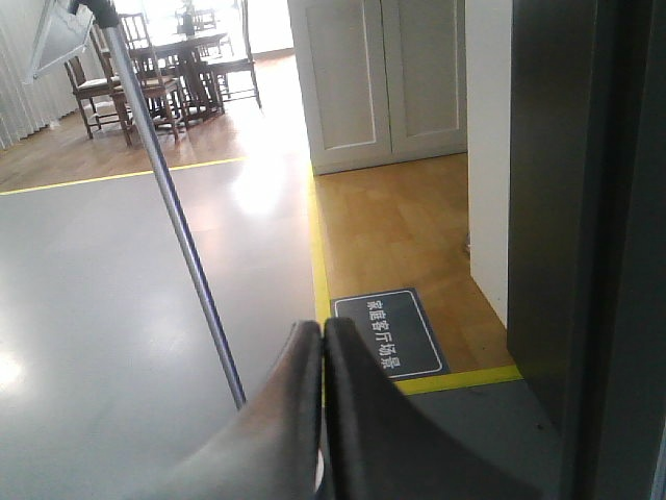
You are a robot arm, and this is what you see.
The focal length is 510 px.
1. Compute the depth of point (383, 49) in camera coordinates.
About 2.70 metres
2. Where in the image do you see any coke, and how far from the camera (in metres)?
I don't see any coke in this image.
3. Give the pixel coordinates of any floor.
(255, 192)
